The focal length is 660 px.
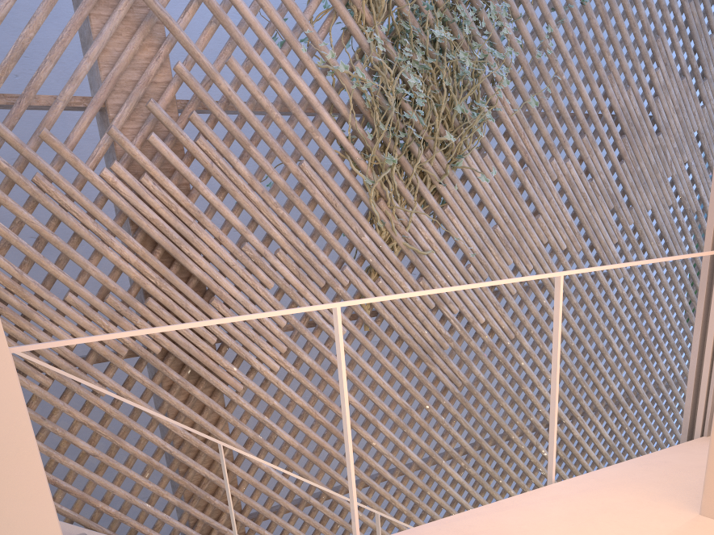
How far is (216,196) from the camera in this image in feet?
8.69

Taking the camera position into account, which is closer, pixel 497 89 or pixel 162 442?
pixel 162 442

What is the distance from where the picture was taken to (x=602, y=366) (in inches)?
160

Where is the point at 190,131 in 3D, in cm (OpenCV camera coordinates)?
(-91, -68, 417)

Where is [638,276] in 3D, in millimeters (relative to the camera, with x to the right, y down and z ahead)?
(1647, 64, 4242)

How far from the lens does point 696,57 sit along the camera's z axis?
6258 mm

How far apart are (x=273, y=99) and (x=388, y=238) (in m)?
1.62

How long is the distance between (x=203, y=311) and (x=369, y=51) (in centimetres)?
119

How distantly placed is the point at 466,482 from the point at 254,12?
2.19 metres

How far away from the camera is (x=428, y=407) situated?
325cm

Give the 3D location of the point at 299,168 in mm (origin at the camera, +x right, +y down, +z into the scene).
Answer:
(-220, -342, 2864)

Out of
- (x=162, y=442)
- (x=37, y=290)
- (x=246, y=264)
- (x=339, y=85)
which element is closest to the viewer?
(x=37, y=290)

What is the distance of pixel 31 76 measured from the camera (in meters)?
3.79

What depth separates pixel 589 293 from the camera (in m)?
4.06

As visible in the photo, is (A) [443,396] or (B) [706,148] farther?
(B) [706,148]

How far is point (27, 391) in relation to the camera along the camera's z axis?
11.9 feet

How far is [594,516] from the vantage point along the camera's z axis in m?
1.36

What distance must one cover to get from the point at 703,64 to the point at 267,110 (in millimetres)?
2855

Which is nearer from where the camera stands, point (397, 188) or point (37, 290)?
point (37, 290)

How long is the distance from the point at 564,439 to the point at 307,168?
217 cm

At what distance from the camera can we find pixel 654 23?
4.20 m

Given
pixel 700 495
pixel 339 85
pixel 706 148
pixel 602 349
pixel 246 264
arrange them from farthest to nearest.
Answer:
pixel 706 148 → pixel 602 349 → pixel 339 85 → pixel 246 264 → pixel 700 495

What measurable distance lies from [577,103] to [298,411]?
225 cm
